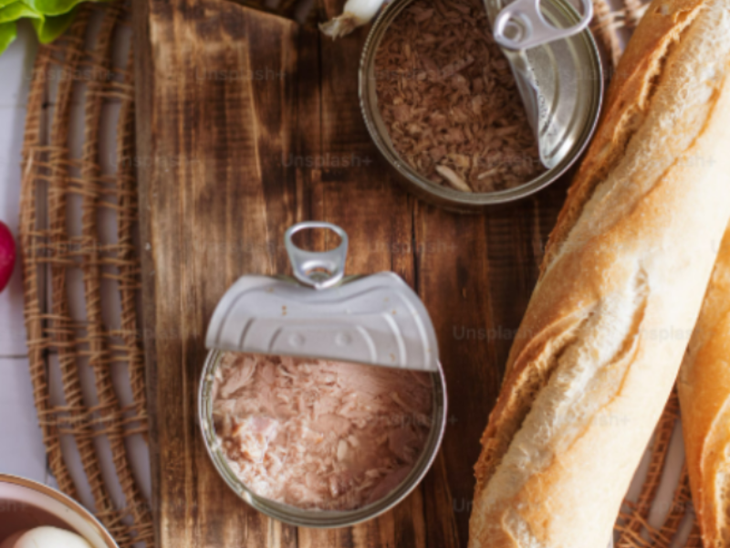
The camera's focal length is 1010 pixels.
Need depth of the pull tab ring at (318, 260) from the camera. No need to be exact. Answer in a sentence. It's about 335 mm away.
Need depth of pixel (337, 376) from the camera. No need to be exact. Answer in a sentence. It's about 358 mm away.
Need depth of the open tin can at (333, 337) from the camera. No need to be exact. Answer in a sentence. It's about 340 mm away.
Need depth of the can rim at (317, 515) from the camera. No need to be exact. Answer in a sentence. It's about 351 mm away.
Need depth of pixel (297, 451) from the camera. No need to be exact. Answer in a sentence. It's about 356 mm away.
